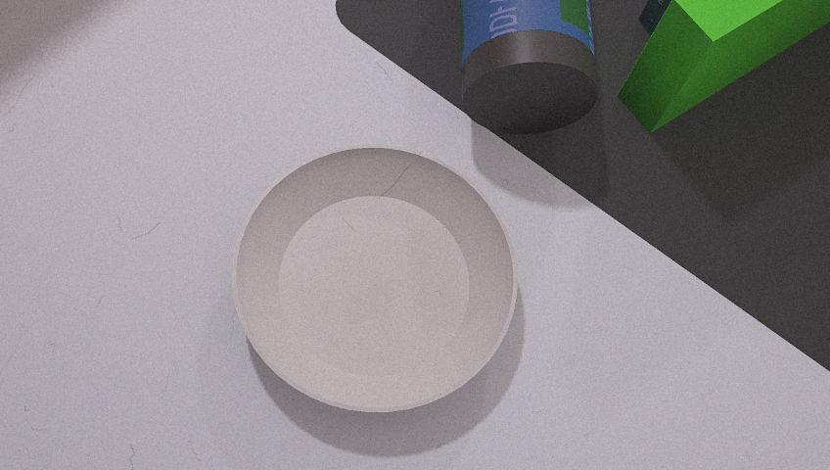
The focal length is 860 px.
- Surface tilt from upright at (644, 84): 0°
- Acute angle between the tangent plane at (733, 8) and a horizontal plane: 0°
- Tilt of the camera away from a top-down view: 24°
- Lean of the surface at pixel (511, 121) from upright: 0°
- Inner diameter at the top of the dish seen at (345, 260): 108mm
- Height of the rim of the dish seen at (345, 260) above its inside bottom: 14mm
